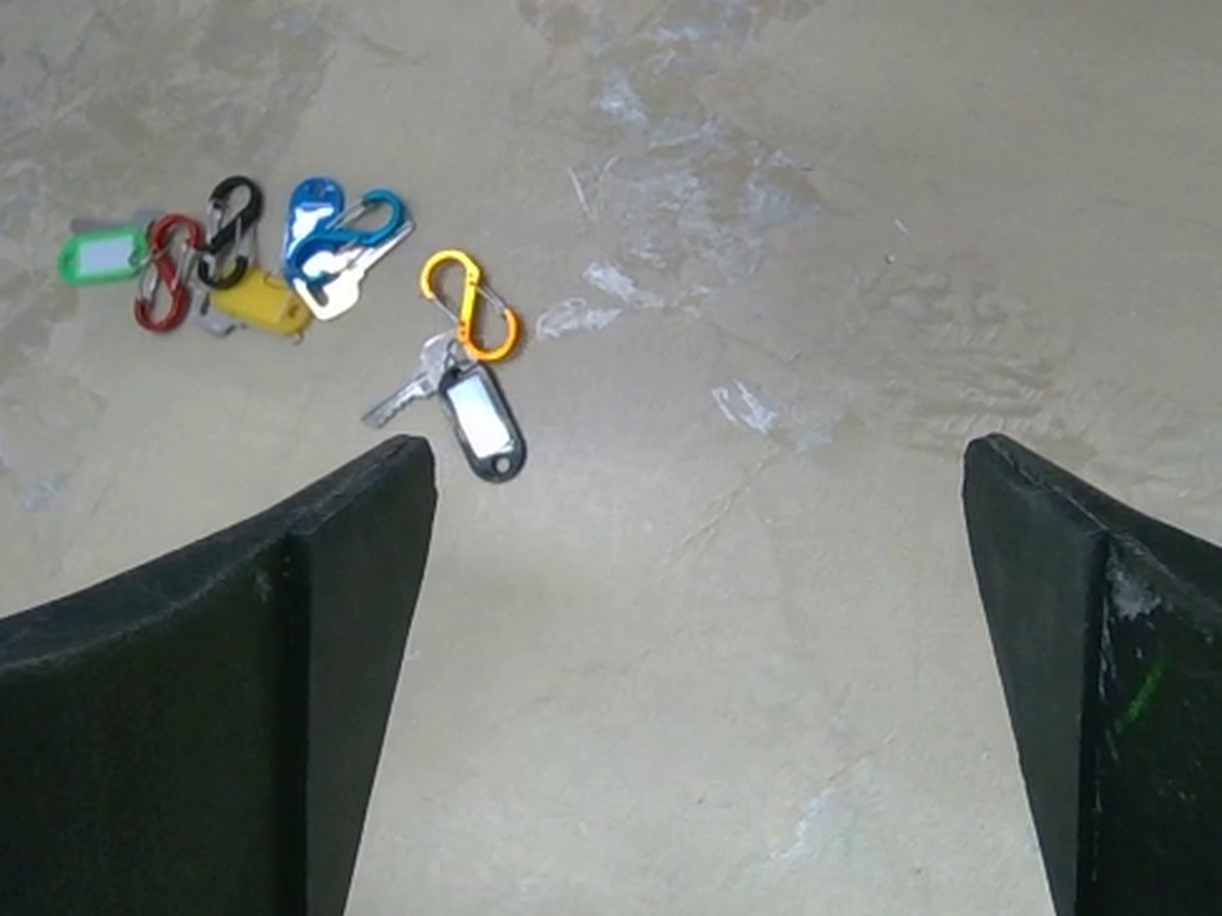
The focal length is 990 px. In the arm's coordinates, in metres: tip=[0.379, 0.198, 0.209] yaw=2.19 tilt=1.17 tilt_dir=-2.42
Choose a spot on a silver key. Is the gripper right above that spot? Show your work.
Silver key: at (440, 352)
Going straight down, the gripper lands at: (847, 546)
Error right in the image ≈ -0.153 m
Error up in the image ≈ 0.077 m
Image right, in the arm's axes = (cos(yaw), sin(yaw)) = (cos(2.19), sin(2.19)) = (-0.580, 0.814)
Image up, in the arm's axes = (-sin(yaw), cos(yaw)) = (-0.814, -0.580)
Move = error right × image right + error up × image up = -0.153 × (-0.580, 0.814) + 0.077 × (-0.814, -0.580) = (0.026, -0.169) m
Target = tip + move = (0.379, 0.198) + (0.026, -0.169) = (0.405, 0.029) m
Length of the move = √(0.026² + (-0.169)²) = 0.171 m
Lined up (within 0.02 m)? 0.171 ≥ 0.02, so no
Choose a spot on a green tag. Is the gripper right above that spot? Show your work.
Green tag: at (99, 257)
Going straight down, the gripper lands at: (847, 546)
Error right in the image ≈ -0.319 m
Error up in the image ≈ 0.131 m
Image right, in the arm's axes = (cos(yaw), sin(yaw)) = (cos(2.19), sin(2.19)) = (-0.580, 0.814)
Image up, in the arm's axes = (-sin(yaw), cos(yaw)) = (-0.814, -0.580)
Move = error right × image right + error up × image up = -0.319 × (-0.580, 0.814) + 0.131 × (-0.814, -0.580) = (0.078, -0.336) m
Target = tip + move = (0.379, 0.198) + (0.078, -0.336) = (0.457, -0.138) m
Length of the move = √(0.078² + (-0.336)²) = 0.345 m
Lined up (within 0.02 m)? 0.345 ≥ 0.02, so no
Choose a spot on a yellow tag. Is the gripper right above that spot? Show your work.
Yellow tag: at (262, 302)
Going straight down, the gripper lands at: (847, 546)
Error right in the image ≈ -0.233 m
Error up in the image ≈ 0.102 m
Image right, in the arm's axes = (cos(yaw), sin(yaw)) = (cos(2.19), sin(2.19)) = (-0.580, 0.814)
Image up, in the arm's axes = (-sin(yaw), cos(yaw)) = (-0.814, -0.580)
Move = error right × image right + error up × image up = -0.233 × (-0.580, 0.814) + 0.102 × (-0.814, -0.580) = (0.052, -0.249) m
Target = tip + move = (0.379, 0.198) + (0.052, -0.249) = (0.431, -0.051) m
Length of the move = √(0.052² + (-0.249)²) = 0.254 m
Lined up (within 0.02 m)? 0.254 ≥ 0.02, so no
